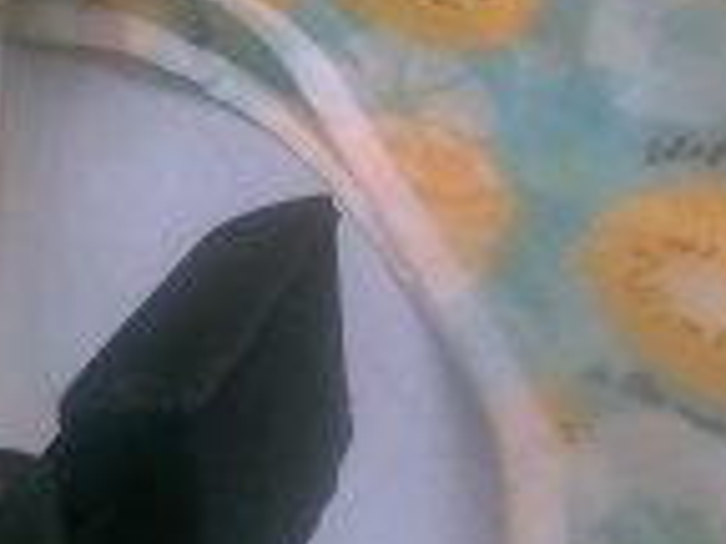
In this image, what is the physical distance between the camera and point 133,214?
0.205m

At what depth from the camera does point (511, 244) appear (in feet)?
0.620

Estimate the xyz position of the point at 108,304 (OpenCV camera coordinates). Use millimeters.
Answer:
(-41, 5, 196)

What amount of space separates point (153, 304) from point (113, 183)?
0.411 feet

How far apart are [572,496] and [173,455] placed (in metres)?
0.090

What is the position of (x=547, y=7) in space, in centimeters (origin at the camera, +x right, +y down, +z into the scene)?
(3.7, -5.3, 21.3)

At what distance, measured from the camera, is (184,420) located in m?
0.074

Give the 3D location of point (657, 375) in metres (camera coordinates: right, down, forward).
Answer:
(0.046, 0.016, 0.167)

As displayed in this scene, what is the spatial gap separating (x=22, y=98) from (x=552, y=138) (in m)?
0.100

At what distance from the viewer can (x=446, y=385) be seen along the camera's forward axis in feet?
0.585

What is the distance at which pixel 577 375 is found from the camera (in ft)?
0.558

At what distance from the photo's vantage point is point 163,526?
7.6 cm

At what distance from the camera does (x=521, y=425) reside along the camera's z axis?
16.5 cm

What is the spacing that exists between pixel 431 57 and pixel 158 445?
0.489ft

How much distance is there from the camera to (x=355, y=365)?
183mm

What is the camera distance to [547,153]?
19.8 centimetres

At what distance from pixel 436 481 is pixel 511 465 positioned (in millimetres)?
14
